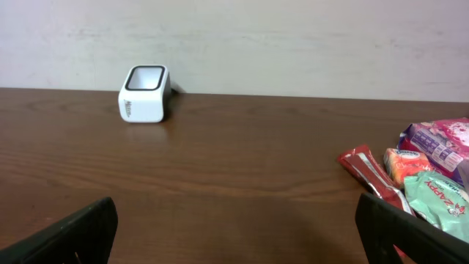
Q1. From this vantage point, how far off is the teal packet near [437, 197]? Tell me briefly.
A1. Maybe 26.5 centimetres.

Q2. what sideways move puts the gripper in line with the teal packet near [437, 197]? Tell me briefly.
A2. 22.9 centimetres right or so.

